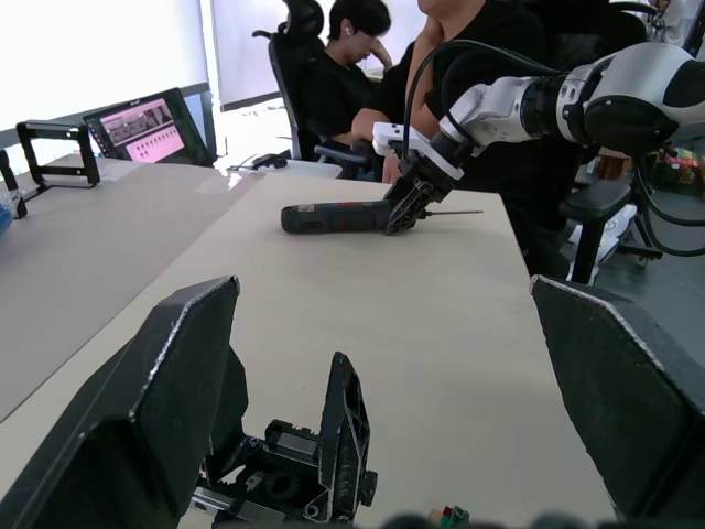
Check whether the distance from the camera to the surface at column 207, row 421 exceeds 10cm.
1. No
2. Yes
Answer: 1
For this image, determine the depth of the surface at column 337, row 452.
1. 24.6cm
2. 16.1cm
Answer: 2
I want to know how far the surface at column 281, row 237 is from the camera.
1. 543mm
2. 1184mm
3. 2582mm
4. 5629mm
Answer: 1
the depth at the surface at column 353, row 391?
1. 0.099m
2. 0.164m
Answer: 2
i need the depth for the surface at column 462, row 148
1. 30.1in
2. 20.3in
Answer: 2
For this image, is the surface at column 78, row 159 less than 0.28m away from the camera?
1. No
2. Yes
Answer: 1
